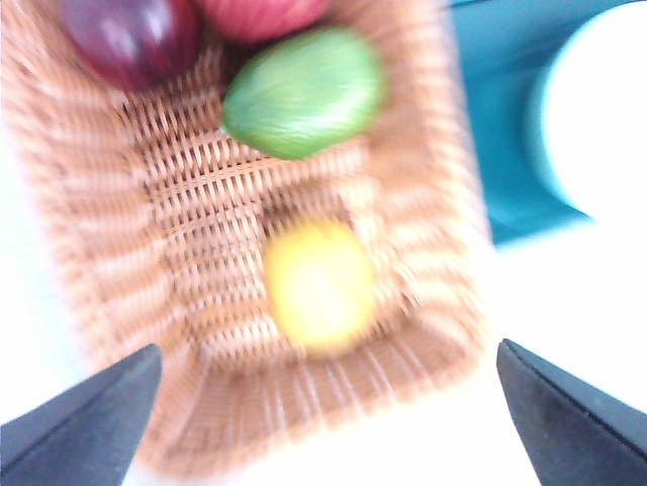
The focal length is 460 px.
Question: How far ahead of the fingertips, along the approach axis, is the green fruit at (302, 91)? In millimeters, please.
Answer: 129 millimeters

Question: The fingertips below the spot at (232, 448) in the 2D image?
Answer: no

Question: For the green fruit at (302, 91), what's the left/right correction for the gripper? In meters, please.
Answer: 0.015 meters left

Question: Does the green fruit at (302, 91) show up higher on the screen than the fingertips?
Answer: yes

